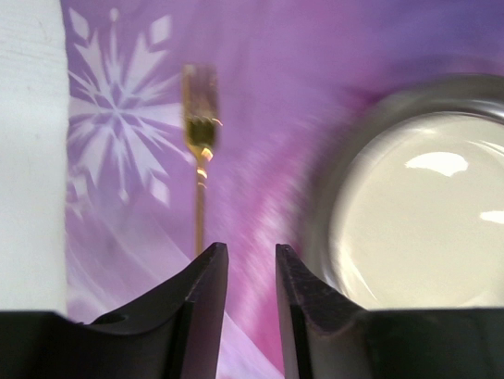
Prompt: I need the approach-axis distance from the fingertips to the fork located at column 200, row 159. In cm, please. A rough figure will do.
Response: approximately 11 cm

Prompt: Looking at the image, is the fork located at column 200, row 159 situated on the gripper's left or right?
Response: left

